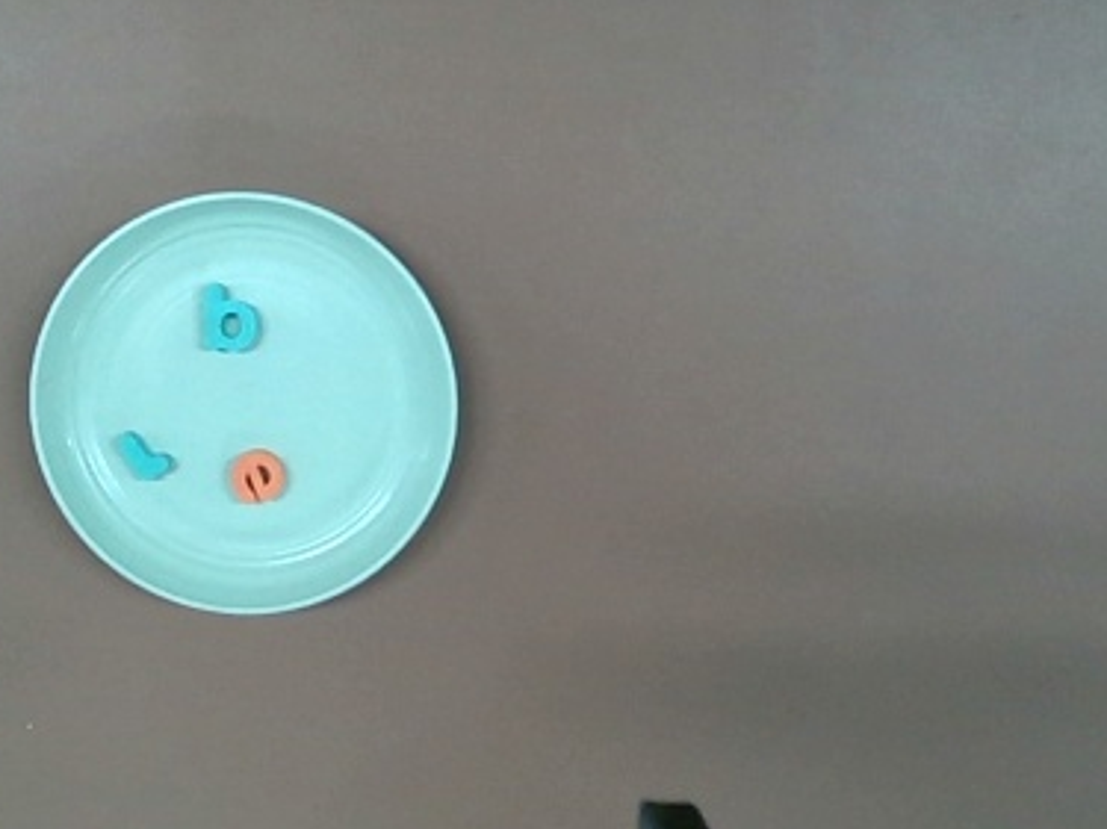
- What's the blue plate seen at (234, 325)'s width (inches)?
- 7.8 inches
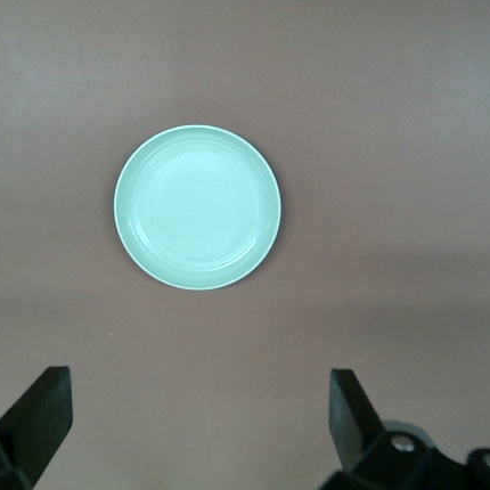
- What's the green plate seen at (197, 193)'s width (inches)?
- 7.8 inches
